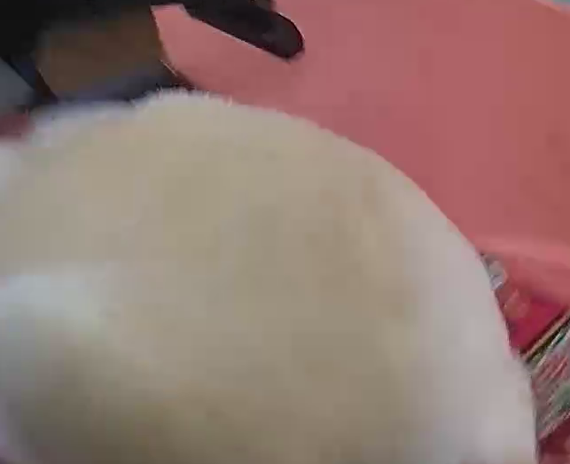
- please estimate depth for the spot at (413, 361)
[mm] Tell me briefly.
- Somewhere near 98 mm.
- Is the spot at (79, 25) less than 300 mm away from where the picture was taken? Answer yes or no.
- yes
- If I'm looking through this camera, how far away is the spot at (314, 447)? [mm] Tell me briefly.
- Approximately 93 mm.
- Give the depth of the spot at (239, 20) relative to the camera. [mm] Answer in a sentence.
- Its depth is about 212 mm.
